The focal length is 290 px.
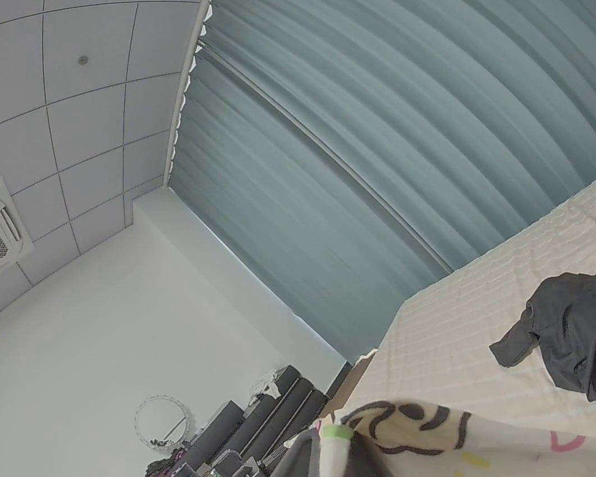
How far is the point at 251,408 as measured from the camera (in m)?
2.364

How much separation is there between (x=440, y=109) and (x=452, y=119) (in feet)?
0.270

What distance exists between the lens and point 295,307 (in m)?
2.947

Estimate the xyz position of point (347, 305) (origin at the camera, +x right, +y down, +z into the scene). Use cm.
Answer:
(43.6, 58.5, 249.9)

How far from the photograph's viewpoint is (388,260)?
202.5 cm

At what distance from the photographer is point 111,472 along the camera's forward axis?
70.51 inches

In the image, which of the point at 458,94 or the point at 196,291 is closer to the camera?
the point at 458,94

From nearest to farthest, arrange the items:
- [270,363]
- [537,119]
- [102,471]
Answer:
1. [537,119]
2. [102,471]
3. [270,363]

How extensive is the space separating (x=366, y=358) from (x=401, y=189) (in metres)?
1.767

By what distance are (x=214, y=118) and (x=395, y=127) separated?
1526mm

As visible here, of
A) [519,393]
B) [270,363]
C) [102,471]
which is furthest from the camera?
[270,363]

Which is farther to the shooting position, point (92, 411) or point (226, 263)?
point (226, 263)

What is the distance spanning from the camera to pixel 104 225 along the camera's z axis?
2.835m

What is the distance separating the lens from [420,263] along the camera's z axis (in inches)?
73.79

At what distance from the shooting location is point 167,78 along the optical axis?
219.8cm

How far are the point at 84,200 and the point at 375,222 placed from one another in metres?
2.528

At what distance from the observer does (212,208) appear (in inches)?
117.61

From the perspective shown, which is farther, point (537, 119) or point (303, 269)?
point (303, 269)

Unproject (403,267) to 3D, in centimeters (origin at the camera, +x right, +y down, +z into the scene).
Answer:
(74.6, 19.6, 197.8)

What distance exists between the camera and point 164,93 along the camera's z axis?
7.566 ft

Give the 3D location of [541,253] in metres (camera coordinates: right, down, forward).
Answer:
(0.915, 0.030, 0.886)

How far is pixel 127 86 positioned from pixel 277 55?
1149mm

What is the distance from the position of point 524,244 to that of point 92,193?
3191 mm
